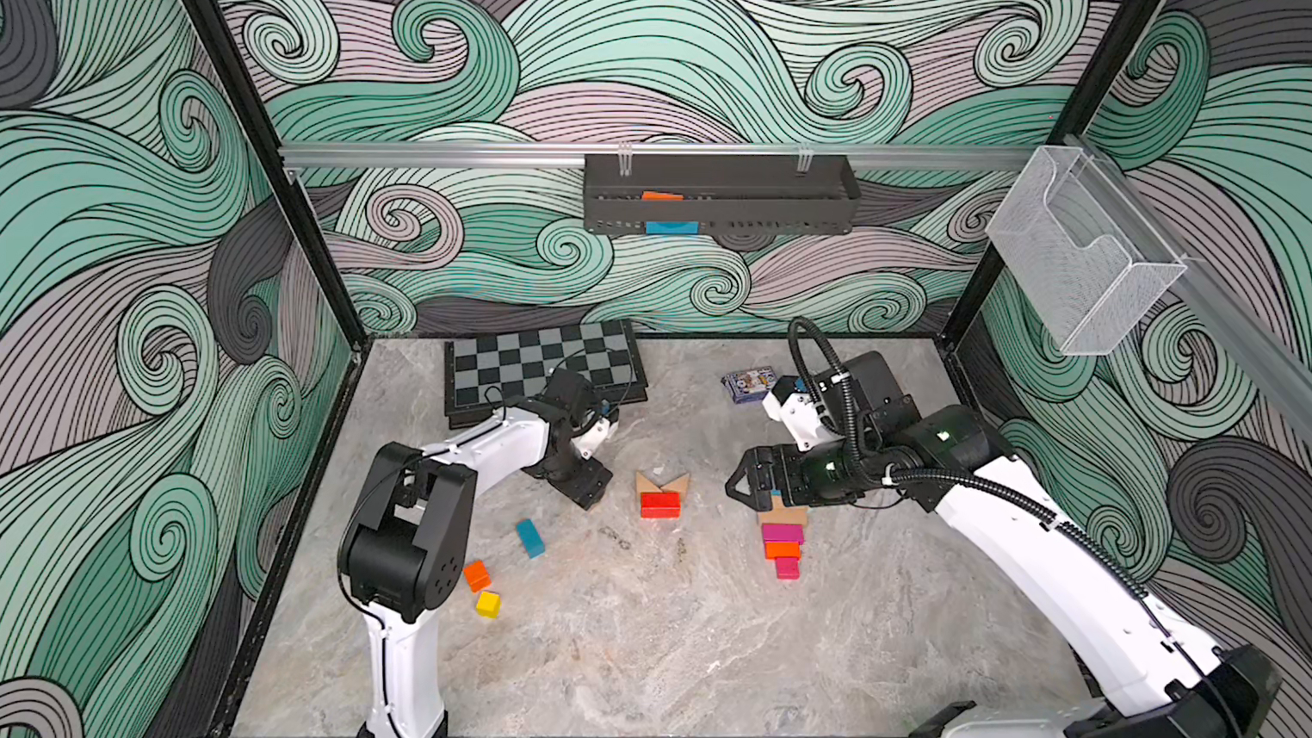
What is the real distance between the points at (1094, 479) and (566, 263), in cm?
90.5
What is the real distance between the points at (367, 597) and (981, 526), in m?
0.518
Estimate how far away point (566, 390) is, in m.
0.825
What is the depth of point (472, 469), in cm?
56.0
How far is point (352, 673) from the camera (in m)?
0.833
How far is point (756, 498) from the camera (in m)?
0.652
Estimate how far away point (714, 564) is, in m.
0.936
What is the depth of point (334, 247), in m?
1.121
